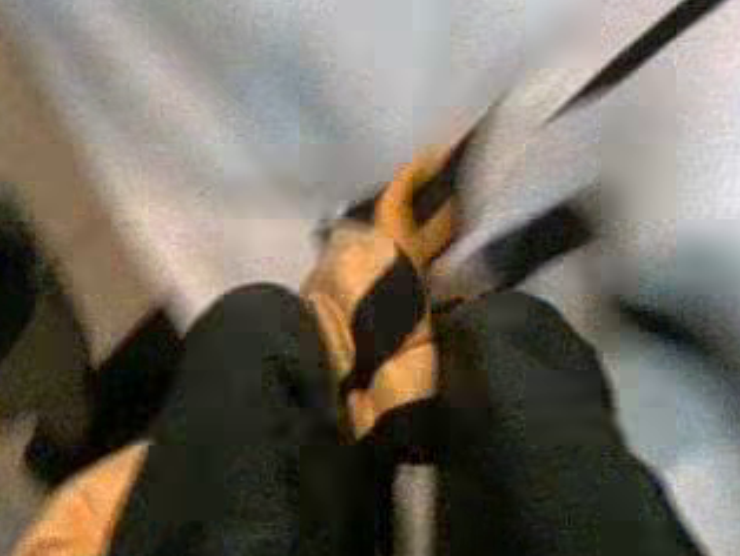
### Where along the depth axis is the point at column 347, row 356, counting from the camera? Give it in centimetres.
9.4

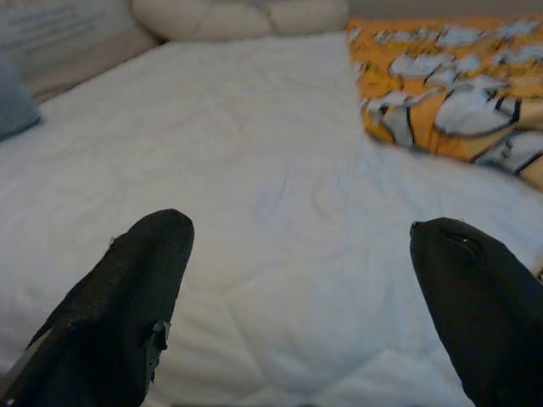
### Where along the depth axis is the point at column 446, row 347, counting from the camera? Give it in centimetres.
8.1

